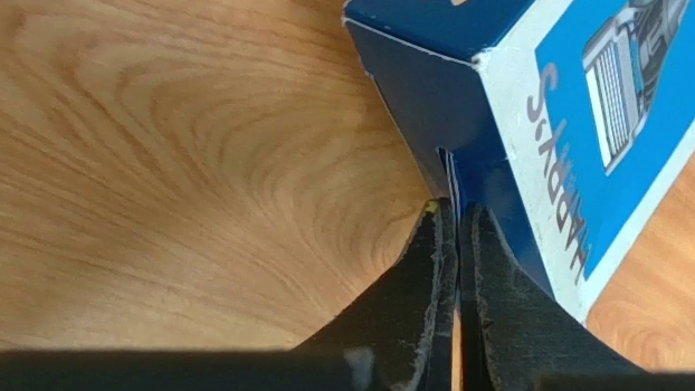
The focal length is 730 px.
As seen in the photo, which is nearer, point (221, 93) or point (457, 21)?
point (457, 21)

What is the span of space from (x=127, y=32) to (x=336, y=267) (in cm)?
7.7

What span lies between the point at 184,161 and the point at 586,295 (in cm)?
10.4

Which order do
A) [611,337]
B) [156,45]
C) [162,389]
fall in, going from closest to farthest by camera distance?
[162,389] < [156,45] < [611,337]

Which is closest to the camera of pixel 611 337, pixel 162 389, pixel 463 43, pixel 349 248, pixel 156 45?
pixel 162 389

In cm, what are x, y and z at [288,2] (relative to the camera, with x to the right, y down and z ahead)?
(-1.2, -4.2, 15.7)

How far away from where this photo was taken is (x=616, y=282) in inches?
10.76

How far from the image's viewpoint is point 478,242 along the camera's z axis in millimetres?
116

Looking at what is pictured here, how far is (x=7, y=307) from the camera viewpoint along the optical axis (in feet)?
0.469

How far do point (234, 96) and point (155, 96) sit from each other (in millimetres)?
17

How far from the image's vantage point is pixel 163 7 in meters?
0.142

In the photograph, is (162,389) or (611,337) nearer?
(162,389)

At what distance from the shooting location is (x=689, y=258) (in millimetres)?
308

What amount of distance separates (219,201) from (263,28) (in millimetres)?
38

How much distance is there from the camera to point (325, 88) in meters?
0.169

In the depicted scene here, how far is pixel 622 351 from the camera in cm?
29.3

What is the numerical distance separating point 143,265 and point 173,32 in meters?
0.047

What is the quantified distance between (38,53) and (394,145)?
85 mm

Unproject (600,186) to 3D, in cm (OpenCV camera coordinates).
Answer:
(6.1, -0.2, 16.8)

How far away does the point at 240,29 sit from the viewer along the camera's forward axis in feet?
0.500

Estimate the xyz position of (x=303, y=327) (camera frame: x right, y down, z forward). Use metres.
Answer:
(-0.010, 0.032, 0.186)

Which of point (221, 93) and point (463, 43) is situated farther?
point (221, 93)

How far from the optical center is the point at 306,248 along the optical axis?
7.05 inches
